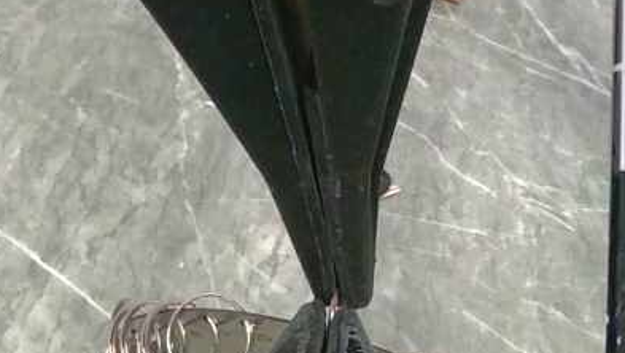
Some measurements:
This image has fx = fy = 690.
- Which one is farther, camera-wise: point <438, 156> or point <3, 242>?
- point <438, 156>
- What's the distance to point <609, 274> from the camera position, in cm?
- around 41.9 centimeters
- Camera distance of point <598, 236>, in cm?
- around 43.4 centimeters
- how far point <609, 274> from point <412, 108>
Answer in cm.
- around 17.6 centimeters
- Given 110 centimeters, is point <587, 72> nearer the camera than that? True or false?
- true
